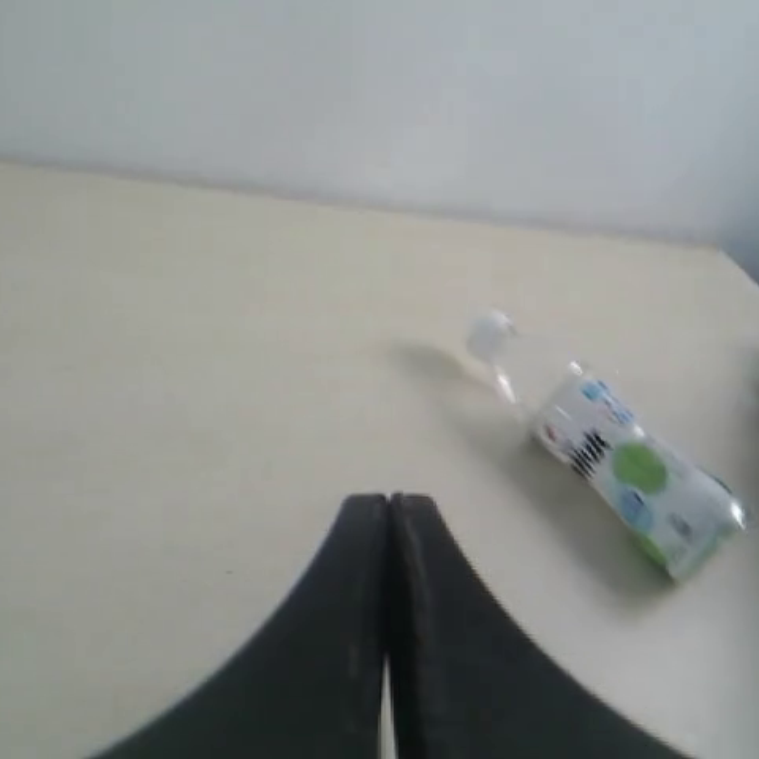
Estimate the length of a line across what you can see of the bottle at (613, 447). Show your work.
True span ≈ 22.7 cm
Edge pixels: (482, 316), (714, 548)
Span in the image = √((714 - 482)² + (548 - 316)²) = 328 px
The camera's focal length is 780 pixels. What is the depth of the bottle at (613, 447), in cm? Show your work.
Distance = focal length × true span / span in the image = 780 × 22.7 / 328 = 54.0 cm
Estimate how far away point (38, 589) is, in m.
0.36
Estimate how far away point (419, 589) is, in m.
0.09
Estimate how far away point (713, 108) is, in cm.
85.9
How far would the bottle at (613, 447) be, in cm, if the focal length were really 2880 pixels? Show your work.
Distance = focal length × true span / span in the image = 2880 × 22.7 / 328 = 199.3 cm
